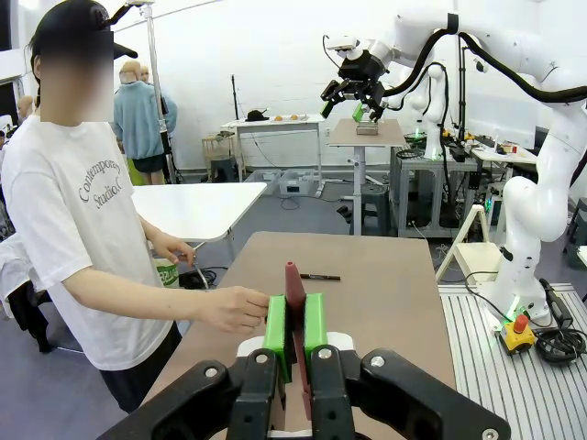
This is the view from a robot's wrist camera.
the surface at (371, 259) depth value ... 38.2 inches
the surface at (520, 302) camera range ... 31.3 inches
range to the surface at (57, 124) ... 20.6 inches
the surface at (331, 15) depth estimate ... 139.3 inches
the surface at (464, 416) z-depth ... 2.9 inches
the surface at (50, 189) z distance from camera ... 19.4 inches
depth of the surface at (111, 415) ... 55.2 inches
